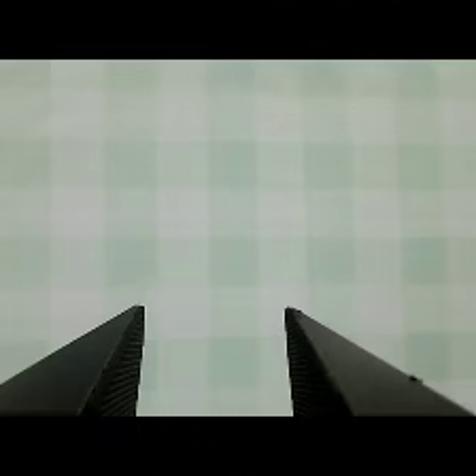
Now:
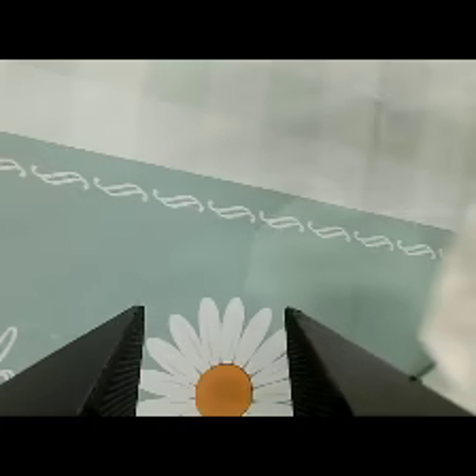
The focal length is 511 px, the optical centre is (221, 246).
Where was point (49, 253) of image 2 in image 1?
out of view
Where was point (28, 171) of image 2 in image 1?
out of view
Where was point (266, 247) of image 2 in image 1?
out of view
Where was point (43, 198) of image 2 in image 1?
out of view
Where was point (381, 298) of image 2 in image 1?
out of view
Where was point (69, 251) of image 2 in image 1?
out of view
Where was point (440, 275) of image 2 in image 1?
out of view
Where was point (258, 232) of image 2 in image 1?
out of view
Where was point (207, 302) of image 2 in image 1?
out of view
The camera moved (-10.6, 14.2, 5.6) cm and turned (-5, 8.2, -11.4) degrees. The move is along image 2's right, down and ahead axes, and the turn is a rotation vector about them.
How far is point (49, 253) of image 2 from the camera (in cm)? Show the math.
Same point in image 1: out of view, so can't triangulate
Depth by eye: about 28.6 cm
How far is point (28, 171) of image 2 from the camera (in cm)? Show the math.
Same point in image 1: out of view, so can't triangulate
Depth by eye: about 28.2 cm
